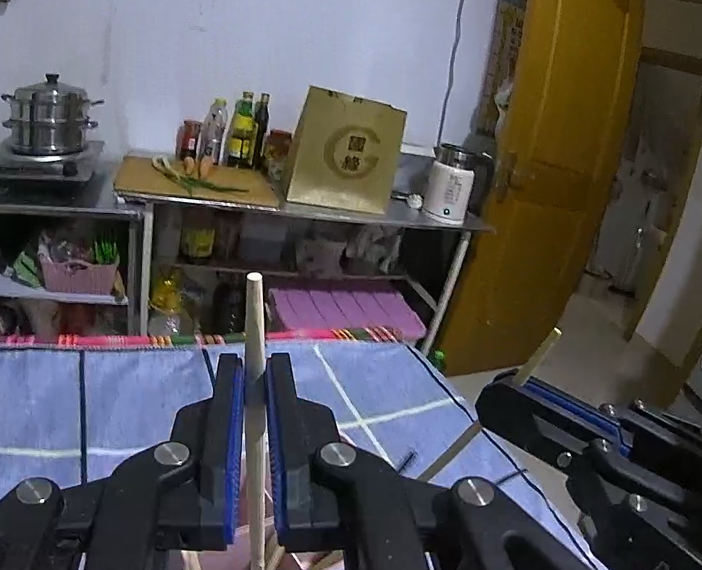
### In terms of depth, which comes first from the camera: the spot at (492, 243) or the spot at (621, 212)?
spot at (492, 243)

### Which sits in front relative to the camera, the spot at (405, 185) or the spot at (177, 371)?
spot at (177, 371)

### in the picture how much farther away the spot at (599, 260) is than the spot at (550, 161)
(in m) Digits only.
1.85

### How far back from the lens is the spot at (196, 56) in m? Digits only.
1.27

